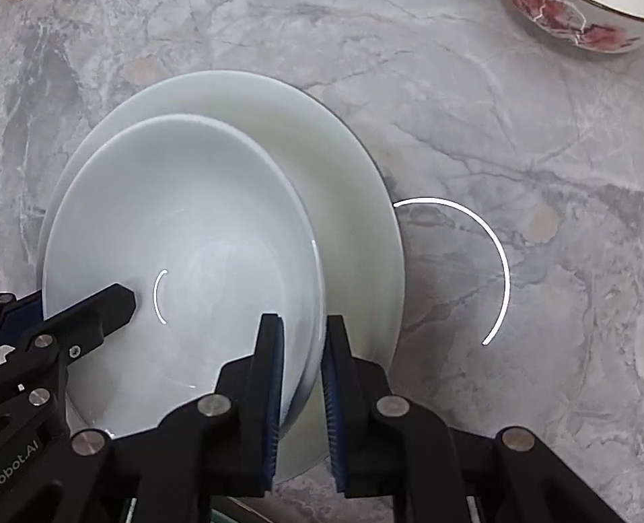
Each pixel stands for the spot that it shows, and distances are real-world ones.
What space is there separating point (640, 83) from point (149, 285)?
253mm

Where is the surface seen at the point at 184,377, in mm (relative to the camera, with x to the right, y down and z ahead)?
(-57, 50, 163)

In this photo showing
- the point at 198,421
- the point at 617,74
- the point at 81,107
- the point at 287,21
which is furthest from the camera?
the point at 81,107

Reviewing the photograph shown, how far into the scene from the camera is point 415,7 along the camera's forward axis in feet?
0.58

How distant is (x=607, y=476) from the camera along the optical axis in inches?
5.69

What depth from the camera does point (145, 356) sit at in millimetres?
166

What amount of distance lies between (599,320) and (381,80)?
0.15 meters

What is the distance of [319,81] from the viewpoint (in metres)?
0.19

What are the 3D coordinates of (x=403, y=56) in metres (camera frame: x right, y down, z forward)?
(0.040, -0.097, 0.178)

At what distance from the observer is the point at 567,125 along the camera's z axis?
15.8 centimetres

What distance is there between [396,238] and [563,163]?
0.09 metres

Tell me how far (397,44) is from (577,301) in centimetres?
14.7

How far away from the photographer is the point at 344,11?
18.7cm

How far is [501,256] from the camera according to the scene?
0.17 meters

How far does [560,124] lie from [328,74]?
11.5 centimetres

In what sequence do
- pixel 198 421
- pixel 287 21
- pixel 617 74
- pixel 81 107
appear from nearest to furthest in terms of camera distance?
pixel 198 421 → pixel 617 74 → pixel 287 21 → pixel 81 107

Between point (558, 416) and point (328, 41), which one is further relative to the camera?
point (328, 41)

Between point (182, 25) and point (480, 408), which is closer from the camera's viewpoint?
point (480, 408)

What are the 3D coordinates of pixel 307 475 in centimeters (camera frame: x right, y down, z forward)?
(-0.6, 10.4, 18.1)

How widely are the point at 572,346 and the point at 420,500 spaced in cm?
13.6

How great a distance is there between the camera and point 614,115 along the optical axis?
152 mm

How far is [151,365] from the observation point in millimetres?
166

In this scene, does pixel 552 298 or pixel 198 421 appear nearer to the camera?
pixel 198 421
